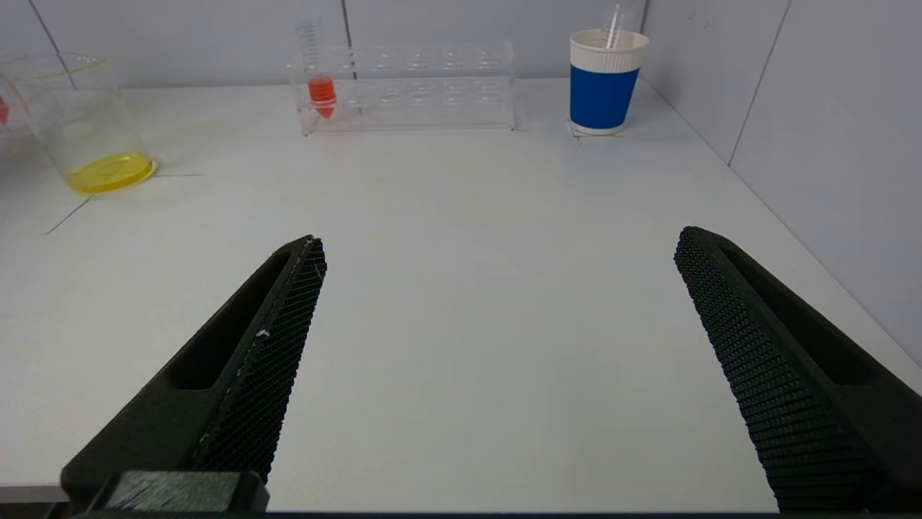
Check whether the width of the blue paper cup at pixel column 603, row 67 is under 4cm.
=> No
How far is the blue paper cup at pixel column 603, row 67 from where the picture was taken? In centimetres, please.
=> About 45.0cm from the camera.
